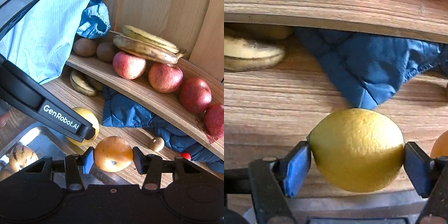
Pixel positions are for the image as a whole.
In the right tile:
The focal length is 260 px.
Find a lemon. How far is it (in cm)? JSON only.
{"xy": [356, 150], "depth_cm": 13.3}
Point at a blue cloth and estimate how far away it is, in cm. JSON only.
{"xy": [372, 66], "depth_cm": 22.3}
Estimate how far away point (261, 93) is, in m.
0.219
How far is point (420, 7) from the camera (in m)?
0.219
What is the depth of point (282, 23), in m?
0.190
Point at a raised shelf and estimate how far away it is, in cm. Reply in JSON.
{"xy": [320, 2], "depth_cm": 19.5}
